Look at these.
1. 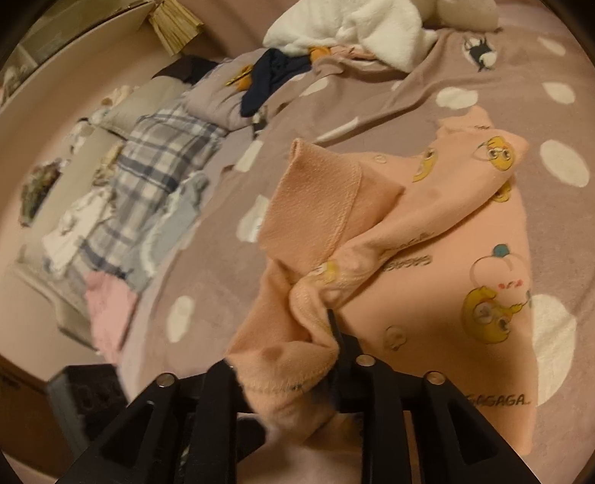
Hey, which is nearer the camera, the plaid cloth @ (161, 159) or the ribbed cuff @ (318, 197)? The ribbed cuff
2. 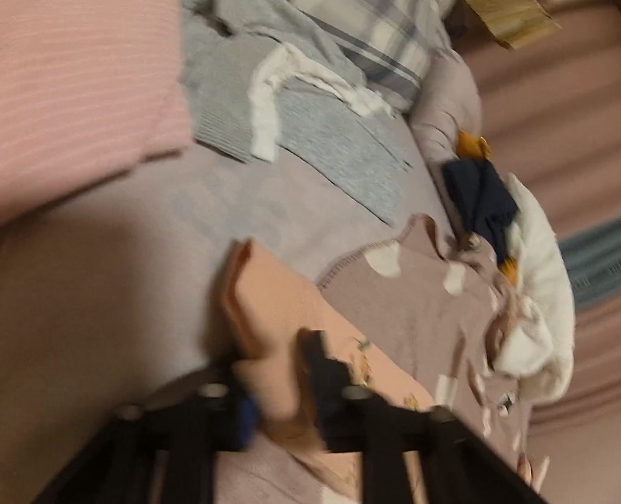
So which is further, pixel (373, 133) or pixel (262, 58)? Pixel (373, 133)
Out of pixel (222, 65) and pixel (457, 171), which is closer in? Pixel (222, 65)
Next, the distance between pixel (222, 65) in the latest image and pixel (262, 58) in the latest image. 4.0 centimeters
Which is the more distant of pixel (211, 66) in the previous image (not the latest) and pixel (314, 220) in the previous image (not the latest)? Pixel (211, 66) in the previous image (not the latest)
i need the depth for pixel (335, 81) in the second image 24.0 centimeters
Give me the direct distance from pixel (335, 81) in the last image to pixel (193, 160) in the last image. 18.5 centimeters
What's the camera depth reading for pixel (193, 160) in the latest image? 13.1 centimeters
